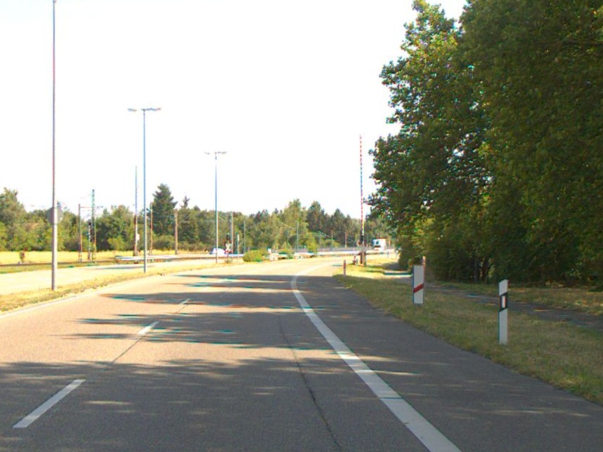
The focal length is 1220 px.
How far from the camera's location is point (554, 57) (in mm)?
34206

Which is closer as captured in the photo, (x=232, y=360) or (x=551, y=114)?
(x=232, y=360)

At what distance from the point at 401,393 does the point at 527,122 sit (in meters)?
26.6

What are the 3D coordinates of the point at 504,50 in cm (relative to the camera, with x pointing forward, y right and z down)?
(3432, 563, -466)

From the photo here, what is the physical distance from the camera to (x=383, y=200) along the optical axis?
67.1 m

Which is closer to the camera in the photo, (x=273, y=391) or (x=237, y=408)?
(x=237, y=408)

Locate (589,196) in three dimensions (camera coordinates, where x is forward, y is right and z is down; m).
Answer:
(34.59, 8.04, -0.80)

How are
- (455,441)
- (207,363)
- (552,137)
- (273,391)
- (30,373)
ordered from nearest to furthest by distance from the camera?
(455,441) < (273,391) < (30,373) < (207,363) < (552,137)

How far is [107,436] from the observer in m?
10.0

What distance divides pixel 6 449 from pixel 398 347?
1147 centimetres

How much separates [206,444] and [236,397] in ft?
10.5

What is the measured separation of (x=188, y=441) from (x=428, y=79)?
55.7 metres

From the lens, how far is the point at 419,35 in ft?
217

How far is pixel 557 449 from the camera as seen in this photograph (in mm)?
9716

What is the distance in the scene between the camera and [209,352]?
18.7 metres

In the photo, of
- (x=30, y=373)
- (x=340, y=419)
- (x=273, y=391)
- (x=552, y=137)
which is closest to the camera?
(x=340, y=419)

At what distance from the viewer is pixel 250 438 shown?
1006 cm

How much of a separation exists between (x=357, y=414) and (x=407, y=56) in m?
54.1

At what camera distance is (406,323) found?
89.5 ft

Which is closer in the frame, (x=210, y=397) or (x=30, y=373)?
(x=210, y=397)

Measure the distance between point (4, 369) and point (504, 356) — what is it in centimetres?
709

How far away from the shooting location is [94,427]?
35.1 feet

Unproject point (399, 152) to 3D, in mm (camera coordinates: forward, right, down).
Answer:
(62671, 4973, -3580)
